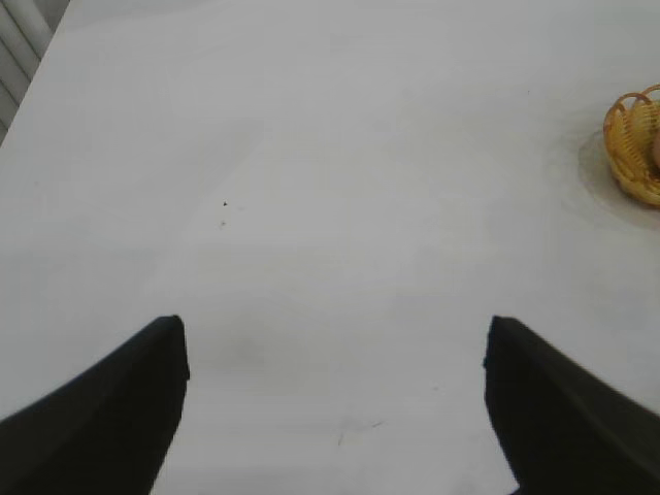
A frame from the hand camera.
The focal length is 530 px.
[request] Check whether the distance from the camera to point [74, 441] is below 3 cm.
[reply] No.
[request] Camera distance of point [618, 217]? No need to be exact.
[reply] 42 cm.
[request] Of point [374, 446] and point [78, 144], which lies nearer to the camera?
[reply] Point [374, 446].
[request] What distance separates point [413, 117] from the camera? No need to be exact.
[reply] 48 cm.
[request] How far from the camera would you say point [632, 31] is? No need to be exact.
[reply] 56 cm.
